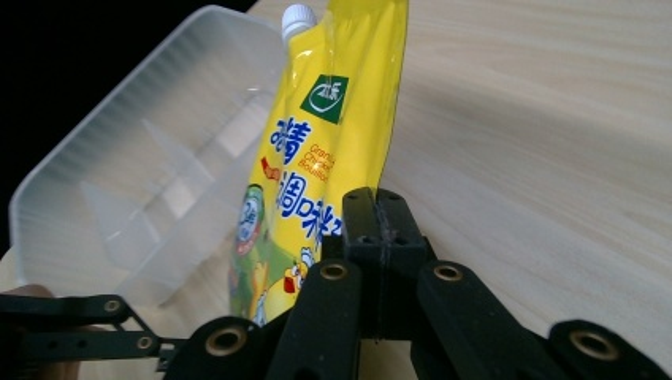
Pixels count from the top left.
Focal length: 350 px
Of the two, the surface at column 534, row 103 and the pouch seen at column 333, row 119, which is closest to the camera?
the pouch seen at column 333, row 119
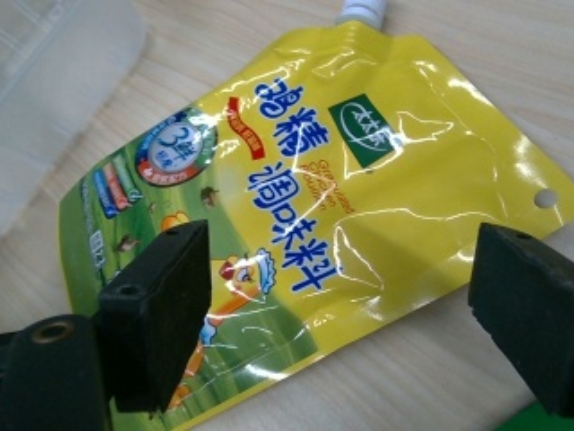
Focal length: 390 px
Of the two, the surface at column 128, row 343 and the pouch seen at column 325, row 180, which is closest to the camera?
the surface at column 128, row 343
